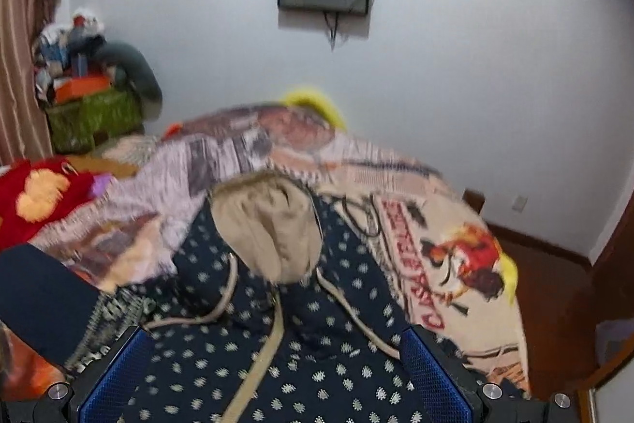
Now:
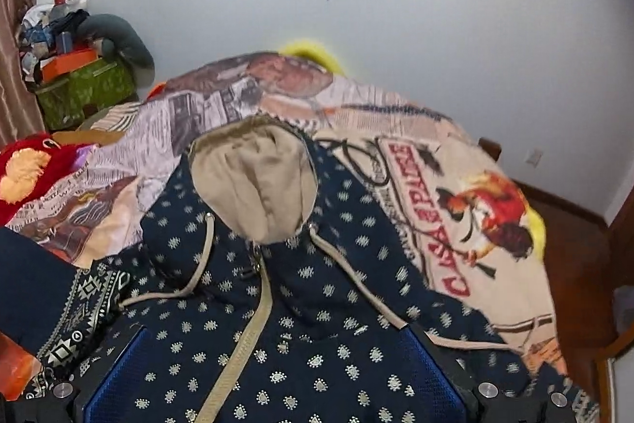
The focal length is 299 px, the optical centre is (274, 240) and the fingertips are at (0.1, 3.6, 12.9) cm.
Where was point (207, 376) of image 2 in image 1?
[228, 388]
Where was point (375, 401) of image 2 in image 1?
[366, 407]
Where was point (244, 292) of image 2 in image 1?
[260, 321]
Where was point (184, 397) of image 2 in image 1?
[209, 404]
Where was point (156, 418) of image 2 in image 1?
[184, 421]
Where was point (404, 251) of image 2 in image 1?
[390, 292]
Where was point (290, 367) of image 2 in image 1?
[298, 380]
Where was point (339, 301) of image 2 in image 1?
[338, 330]
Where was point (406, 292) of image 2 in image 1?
[391, 324]
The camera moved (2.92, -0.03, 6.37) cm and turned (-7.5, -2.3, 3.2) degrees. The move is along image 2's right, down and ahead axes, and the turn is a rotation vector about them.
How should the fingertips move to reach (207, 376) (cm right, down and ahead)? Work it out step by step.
Same point in image 1: (228, 388)
Lens distortion: too large to triangulate
Depth: about 22.1 cm
Right of the camera: about -5.5 cm
Down from the camera: about 11.2 cm
Offset = (right, down, depth) - fingertips = (-5.5, 11.2, 22.1) - (0.1, 3.6, 12.9) = (-5.6, 7.6, 9.2) cm
Between the fingers? no
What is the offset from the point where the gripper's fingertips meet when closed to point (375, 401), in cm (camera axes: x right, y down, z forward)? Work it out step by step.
Same point in image 1: (366, 407)
Lens distortion: too large to triangulate
Depth: about 18.5 cm
Right of the camera: about 7.3 cm
Down from the camera: about 11.7 cm
Offset = (right, down, depth) - fingertips = (7.3, 11.7, 18.5) - (0.1, 3.6, 12.9) = (7.2, 8.1, 5.6) cm
Between the fingers? no
